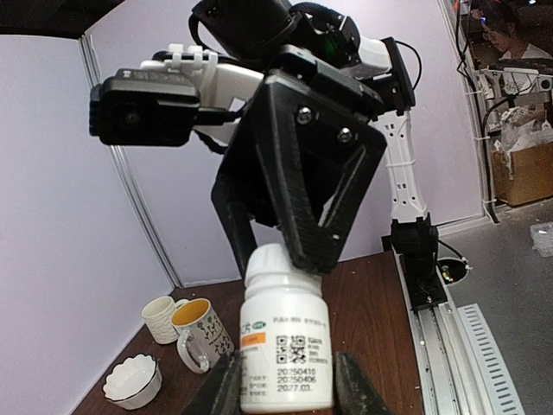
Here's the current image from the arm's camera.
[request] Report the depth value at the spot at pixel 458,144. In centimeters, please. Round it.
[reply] Roughly 63cm.
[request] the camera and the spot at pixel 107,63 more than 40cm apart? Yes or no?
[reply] Yes.
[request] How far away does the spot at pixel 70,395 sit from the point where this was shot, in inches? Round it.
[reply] Close to 18in.
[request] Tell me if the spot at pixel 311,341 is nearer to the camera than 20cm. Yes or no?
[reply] Yes.
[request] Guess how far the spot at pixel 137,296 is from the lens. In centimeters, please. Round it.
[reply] I'd say 80cm.
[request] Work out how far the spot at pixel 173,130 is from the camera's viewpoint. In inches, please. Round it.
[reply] The camera is 5in from the spot at pixel 173,130.
